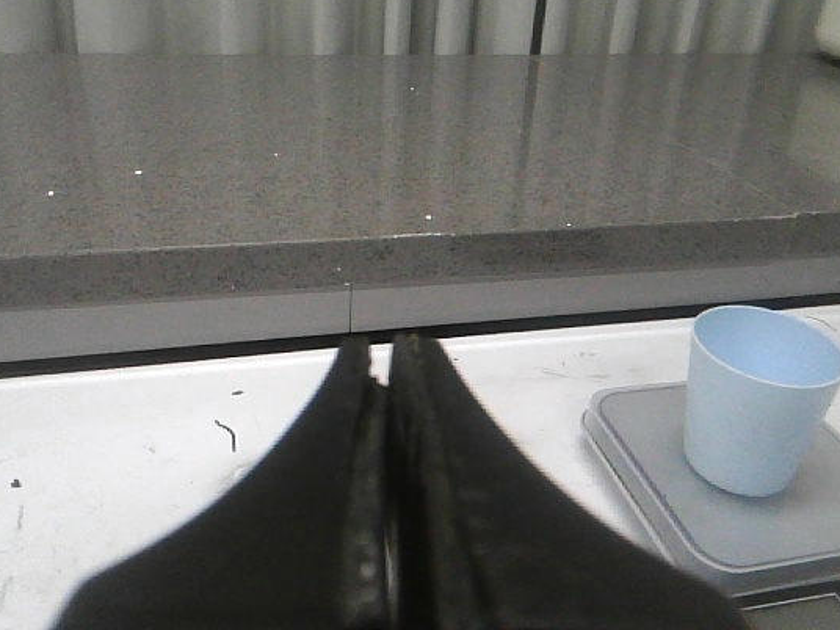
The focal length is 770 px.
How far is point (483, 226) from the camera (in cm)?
59.6
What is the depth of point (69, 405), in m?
0.530
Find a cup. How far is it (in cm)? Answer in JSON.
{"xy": [749, 422], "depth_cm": 39.5}
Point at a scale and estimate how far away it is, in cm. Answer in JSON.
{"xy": [803, 555], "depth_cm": 39.0}
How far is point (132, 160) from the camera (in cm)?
69.6
